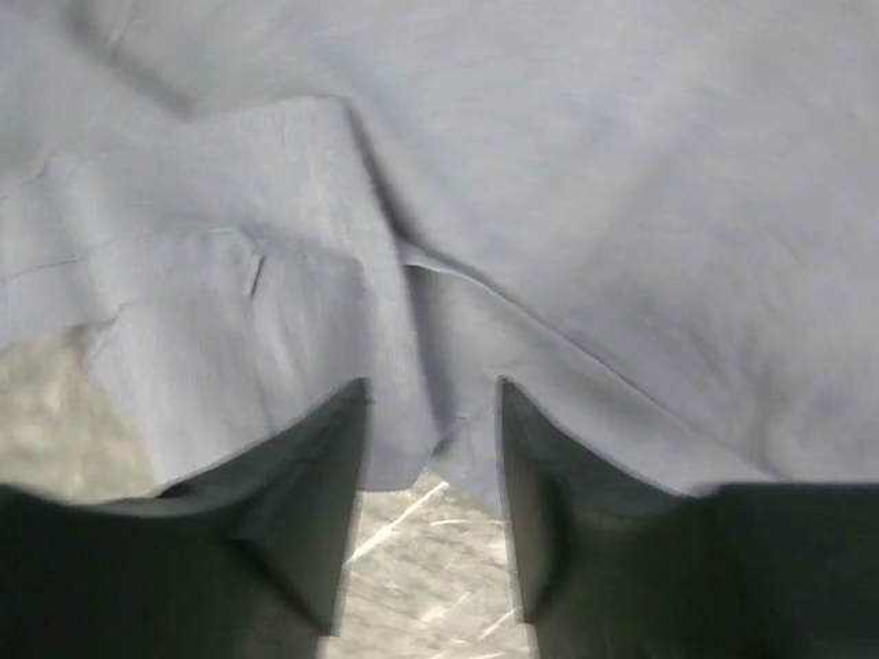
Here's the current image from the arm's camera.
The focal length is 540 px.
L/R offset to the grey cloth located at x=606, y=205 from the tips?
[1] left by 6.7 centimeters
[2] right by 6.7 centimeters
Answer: 2
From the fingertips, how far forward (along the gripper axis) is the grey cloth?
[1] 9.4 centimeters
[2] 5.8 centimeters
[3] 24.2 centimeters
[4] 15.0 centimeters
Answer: 1
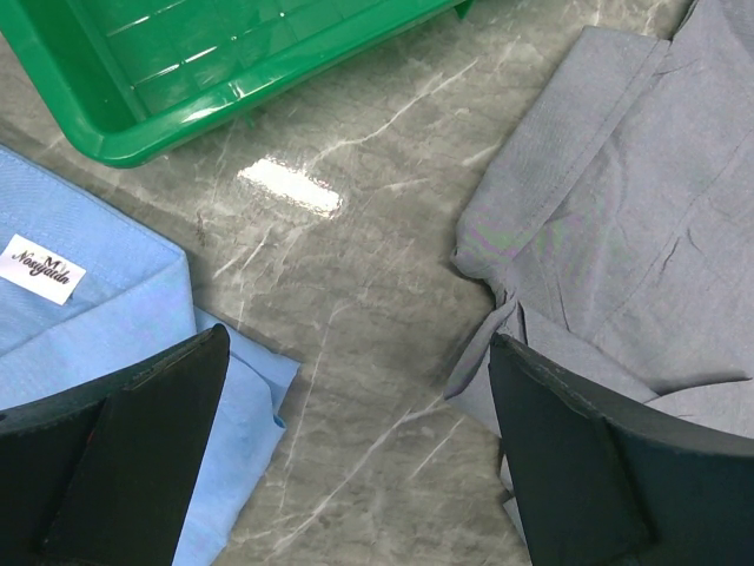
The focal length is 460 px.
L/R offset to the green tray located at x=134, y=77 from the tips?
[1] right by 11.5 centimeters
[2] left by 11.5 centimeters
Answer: 2
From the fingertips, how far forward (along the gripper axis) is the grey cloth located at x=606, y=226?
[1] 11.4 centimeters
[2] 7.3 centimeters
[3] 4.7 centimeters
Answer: 1
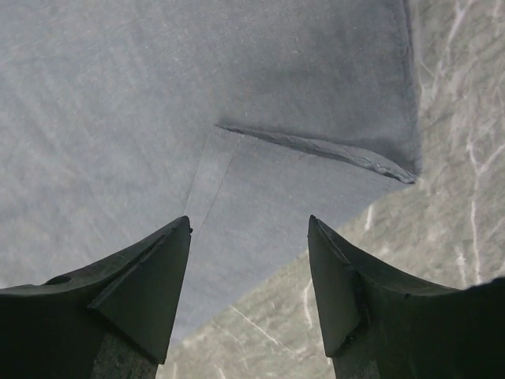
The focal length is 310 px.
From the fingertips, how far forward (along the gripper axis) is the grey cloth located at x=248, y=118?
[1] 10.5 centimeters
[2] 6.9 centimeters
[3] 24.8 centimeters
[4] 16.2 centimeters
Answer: 2
